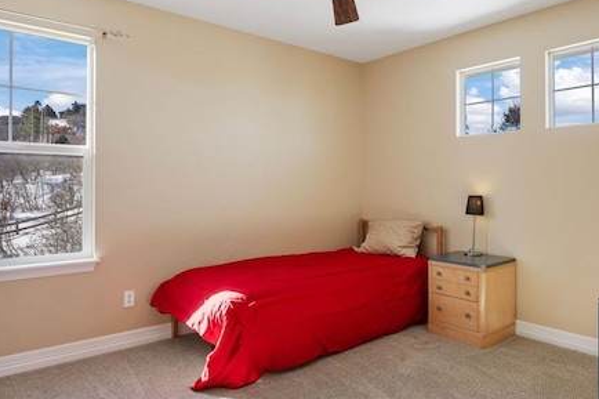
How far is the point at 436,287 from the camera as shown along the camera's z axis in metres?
3.53

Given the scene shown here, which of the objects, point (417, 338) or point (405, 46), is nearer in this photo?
point (417, 338)

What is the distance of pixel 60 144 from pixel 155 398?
73.3 inches

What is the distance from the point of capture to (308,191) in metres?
4.55

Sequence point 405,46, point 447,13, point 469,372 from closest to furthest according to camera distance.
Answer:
point 469,372 < point 447,13 < point 405,46

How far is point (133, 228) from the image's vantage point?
3.53 meters

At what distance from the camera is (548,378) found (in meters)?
2.67

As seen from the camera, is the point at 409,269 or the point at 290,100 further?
the point at 290,100

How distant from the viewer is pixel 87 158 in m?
3.39

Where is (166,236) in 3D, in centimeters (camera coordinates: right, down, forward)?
(-104, 29, 368)

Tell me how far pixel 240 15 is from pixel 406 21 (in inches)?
53.7

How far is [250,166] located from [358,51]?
1.65 metres

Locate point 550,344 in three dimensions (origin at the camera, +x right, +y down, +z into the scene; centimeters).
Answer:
(191, 111, 324)

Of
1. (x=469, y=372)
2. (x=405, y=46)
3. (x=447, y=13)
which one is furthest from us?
(x=405, y=46)

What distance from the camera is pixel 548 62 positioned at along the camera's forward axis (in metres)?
3.28

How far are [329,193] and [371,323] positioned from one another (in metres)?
1.69

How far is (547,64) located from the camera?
3266 mm

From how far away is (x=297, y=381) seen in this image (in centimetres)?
279

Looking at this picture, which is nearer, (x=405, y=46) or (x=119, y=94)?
(x=119, y=94)

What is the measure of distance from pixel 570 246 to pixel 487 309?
0.78 metres

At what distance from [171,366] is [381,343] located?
1.49 m

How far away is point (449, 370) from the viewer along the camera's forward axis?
2.85 meters

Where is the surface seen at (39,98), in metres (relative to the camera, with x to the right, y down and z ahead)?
(-1.78, -0.70, 3.27)
